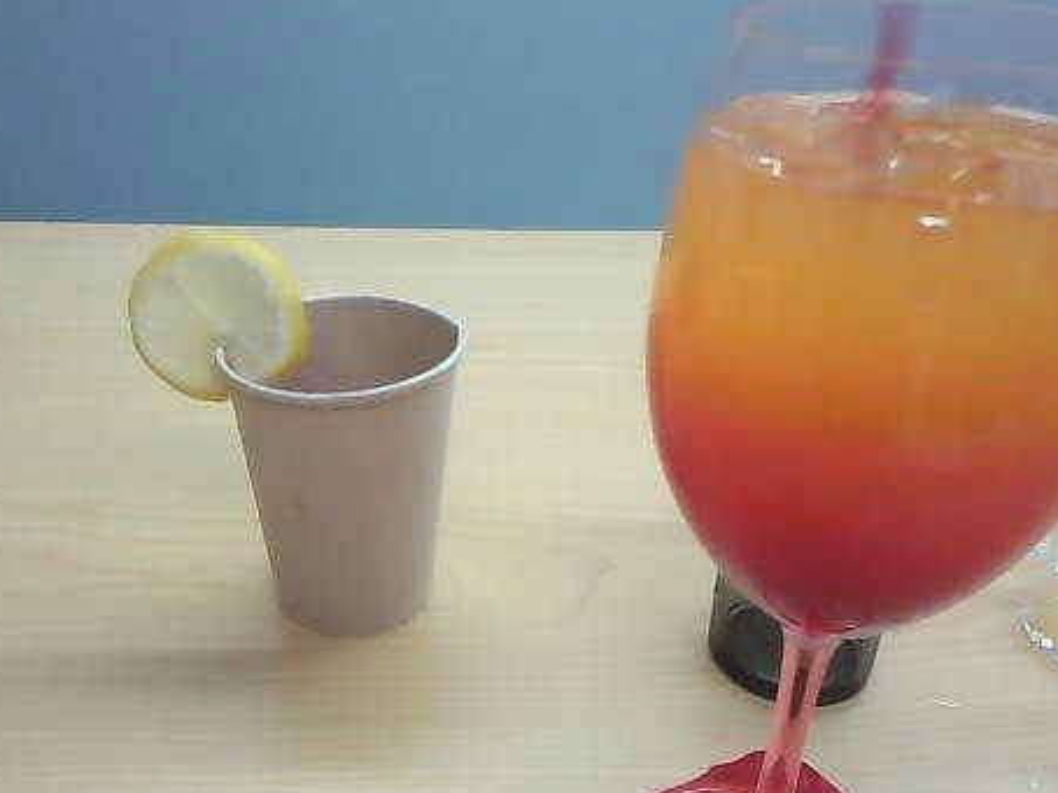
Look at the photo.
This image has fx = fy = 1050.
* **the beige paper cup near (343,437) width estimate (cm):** 6.0
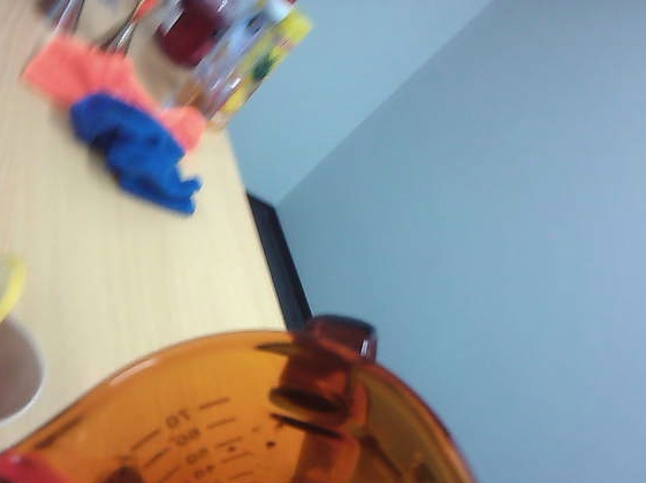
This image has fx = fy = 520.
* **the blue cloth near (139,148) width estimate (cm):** 7.6
